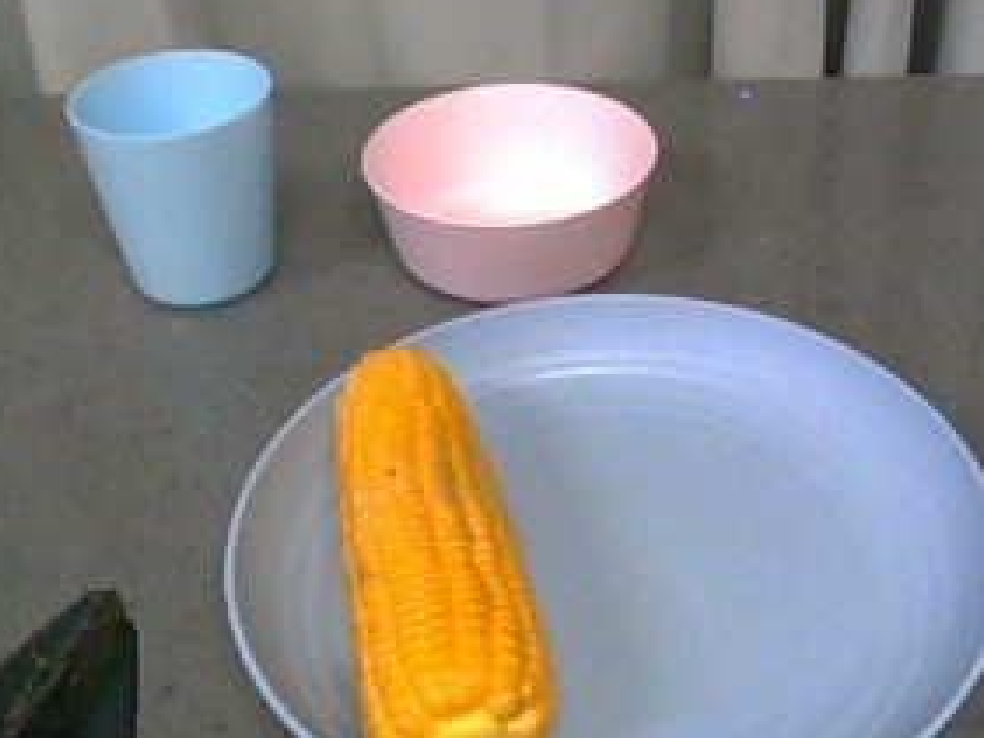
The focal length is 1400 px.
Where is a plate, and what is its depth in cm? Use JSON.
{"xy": [758, 529], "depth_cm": 42.8}
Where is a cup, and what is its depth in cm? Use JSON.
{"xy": [145, 152], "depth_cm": 49.4}
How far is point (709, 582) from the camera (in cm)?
41.0
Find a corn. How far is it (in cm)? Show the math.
Pixel: (446, 641)
Edges: (348, 580), (519, 560)
Span in pixels = sqrt((519 - 348)**2 + (580 - 560)**2) = 172 px
True span ~ 4.5 cm
Distance = focal length * true span / span in pixels = 1400 * 4.5 / 172 = 36.6 cm
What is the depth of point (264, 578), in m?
0.388
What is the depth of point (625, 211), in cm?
53.5
